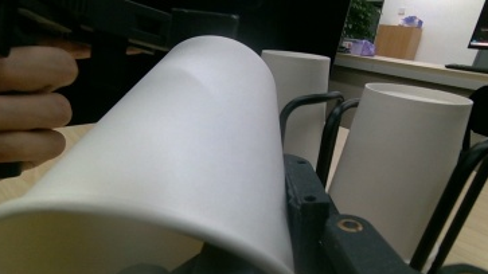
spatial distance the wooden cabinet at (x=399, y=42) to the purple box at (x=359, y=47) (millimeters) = 3019
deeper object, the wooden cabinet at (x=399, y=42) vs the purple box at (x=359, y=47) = wooden cabinet
